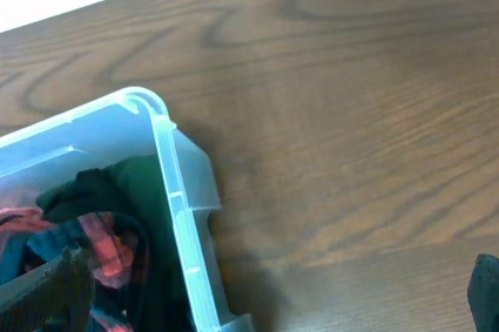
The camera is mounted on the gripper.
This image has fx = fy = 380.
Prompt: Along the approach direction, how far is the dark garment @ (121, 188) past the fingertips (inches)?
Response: 9.7 in

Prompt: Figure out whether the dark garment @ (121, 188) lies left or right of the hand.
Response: Left

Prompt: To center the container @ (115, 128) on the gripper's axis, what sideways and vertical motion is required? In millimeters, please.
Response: Left 141 mm, down 50 mm

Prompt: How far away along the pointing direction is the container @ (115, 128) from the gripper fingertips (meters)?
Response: 0.224 m

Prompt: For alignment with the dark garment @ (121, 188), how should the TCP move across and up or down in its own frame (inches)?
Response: Left 6.2 in, down 4.8 in

